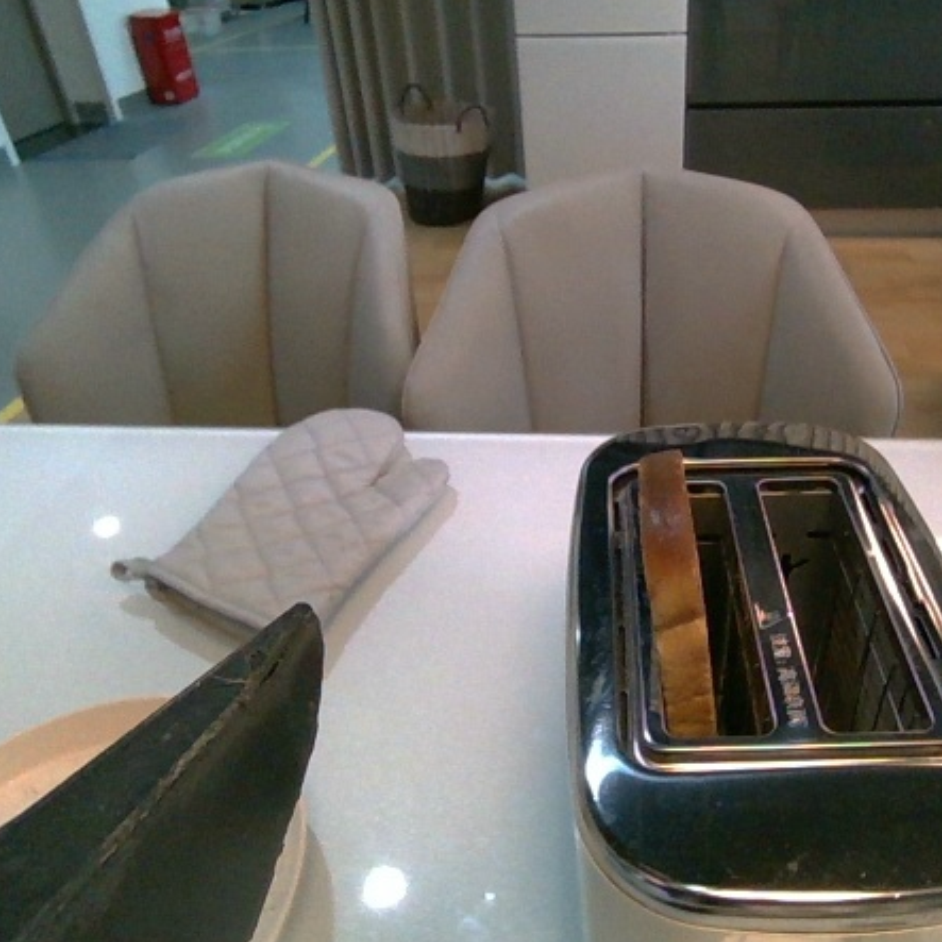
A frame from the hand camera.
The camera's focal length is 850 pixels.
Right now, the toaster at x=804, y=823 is 17.8 cm from the gripper tips.
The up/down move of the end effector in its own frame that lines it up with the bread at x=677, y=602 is 13.3 cm down.
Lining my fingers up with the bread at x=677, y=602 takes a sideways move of 2.0 cm right.
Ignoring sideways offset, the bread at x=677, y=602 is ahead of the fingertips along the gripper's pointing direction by 16.4 cm.
